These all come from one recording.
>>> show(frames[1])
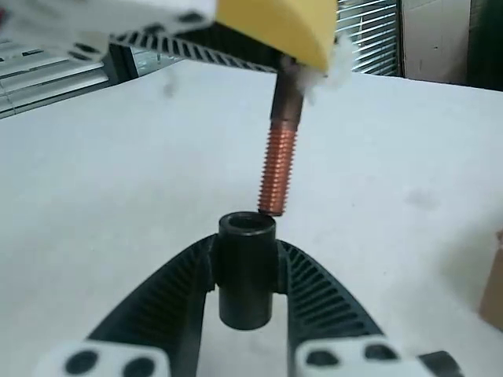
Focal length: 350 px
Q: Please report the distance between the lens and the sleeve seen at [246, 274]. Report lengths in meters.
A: 0.114
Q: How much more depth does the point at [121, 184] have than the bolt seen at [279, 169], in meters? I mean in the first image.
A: 0.180
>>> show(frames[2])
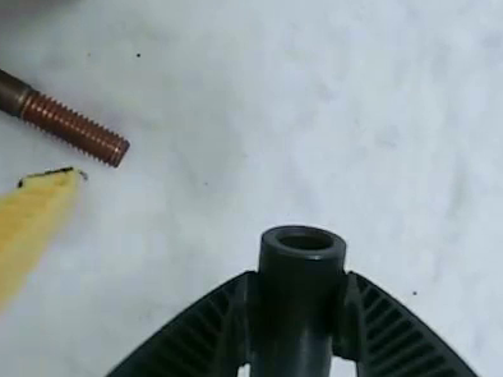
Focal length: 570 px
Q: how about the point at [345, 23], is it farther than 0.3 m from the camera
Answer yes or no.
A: no
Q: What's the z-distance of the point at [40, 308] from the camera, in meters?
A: 0.182
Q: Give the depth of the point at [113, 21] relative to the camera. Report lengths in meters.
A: 0.160
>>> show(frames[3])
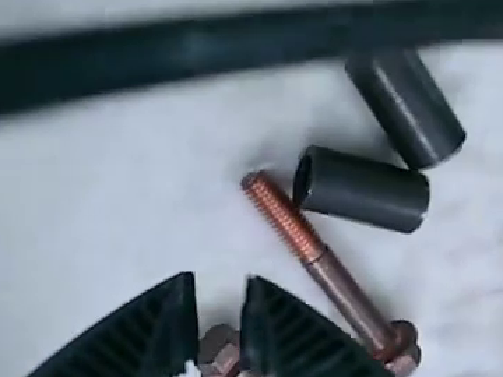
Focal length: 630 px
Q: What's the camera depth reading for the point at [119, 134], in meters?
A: 0.169
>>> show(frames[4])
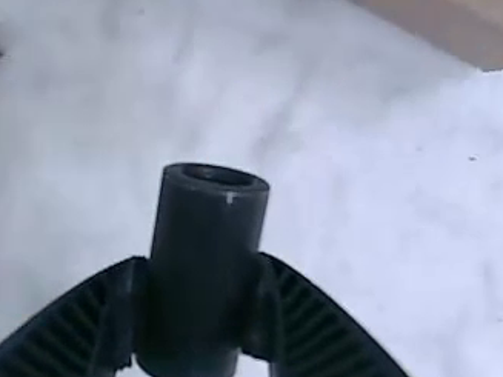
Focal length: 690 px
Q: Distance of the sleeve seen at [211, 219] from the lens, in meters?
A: 0.115
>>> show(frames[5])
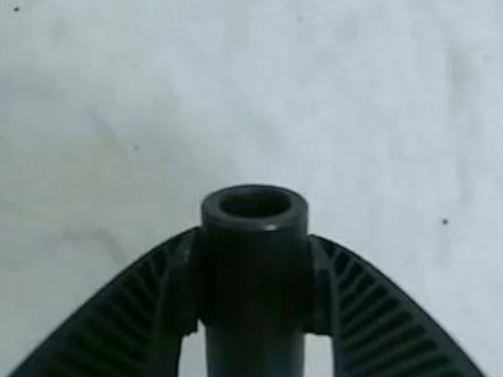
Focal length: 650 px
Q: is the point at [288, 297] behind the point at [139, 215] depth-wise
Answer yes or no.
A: no
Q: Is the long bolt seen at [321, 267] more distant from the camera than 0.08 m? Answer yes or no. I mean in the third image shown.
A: yes
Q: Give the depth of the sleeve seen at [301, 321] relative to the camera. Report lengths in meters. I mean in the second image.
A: 0.124
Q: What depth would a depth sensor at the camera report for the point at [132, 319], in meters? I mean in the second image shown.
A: 0.181
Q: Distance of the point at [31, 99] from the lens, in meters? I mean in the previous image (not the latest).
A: 0.173
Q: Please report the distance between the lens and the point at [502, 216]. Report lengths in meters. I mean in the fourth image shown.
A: 0.181
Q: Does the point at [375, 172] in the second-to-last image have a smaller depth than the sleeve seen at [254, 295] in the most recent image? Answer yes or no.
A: no
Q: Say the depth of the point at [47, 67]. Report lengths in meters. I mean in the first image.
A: 0.560
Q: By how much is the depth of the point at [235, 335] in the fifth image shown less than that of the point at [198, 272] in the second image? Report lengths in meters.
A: 0.056
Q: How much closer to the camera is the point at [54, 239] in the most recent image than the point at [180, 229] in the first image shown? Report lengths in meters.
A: 0.088
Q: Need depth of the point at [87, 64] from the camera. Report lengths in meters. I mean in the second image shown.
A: 0.163
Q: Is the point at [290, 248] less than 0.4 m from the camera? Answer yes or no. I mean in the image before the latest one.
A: yes
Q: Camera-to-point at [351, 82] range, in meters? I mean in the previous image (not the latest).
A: 0.176
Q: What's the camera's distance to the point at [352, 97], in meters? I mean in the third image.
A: 0.177
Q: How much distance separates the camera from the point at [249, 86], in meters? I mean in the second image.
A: 0.161
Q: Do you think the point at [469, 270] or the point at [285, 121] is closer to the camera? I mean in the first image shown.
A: point at [285, 121]
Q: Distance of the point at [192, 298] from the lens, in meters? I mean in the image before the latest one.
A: 0.118
